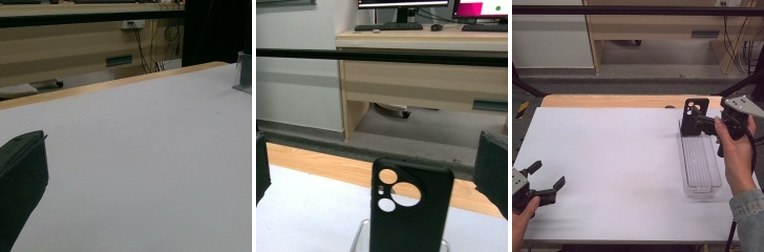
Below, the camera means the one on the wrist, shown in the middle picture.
What distance separates the case at pixel [411, 210] from the camera in feet? Just the number. 0.8
From the camera's point of view, is the spot at [372, 103] or the spot at [279, 77] farther away? spot at [372, 103]
What is the distance between the case at pixel [411, 210] and the spot at [372, 103], measured point to point in feet? Just the number. 6.6
What distance is the spot at [285, 14] from the camera at in feet? Just the number. 4.3
